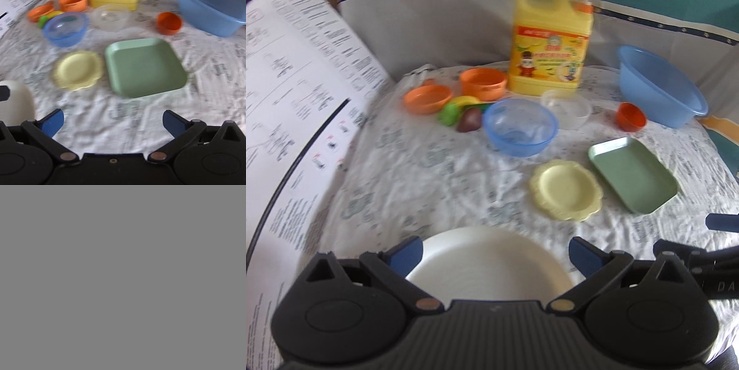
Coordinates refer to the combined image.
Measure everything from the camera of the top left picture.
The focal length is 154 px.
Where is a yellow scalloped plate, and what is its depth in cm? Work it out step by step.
Pixel: (78, 70)
Edges: (51, 77), (103, 63)
Span in pixels = √((103 - 51)² + (77 - 63)²) = 54 px
True span ≈ 10.5 cm
Distance from the camera = focal length · true span / span in pixels = 154 · 10.5 / 54 = 29.9 cm
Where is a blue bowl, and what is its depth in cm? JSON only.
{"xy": [65, 31], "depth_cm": 38.0}
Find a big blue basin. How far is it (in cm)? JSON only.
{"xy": [212, 3], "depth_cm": 43.7}
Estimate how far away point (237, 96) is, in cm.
23.6
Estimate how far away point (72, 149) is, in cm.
20.0
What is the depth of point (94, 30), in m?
0.37
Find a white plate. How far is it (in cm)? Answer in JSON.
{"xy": [18, 98], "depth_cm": 24.5}
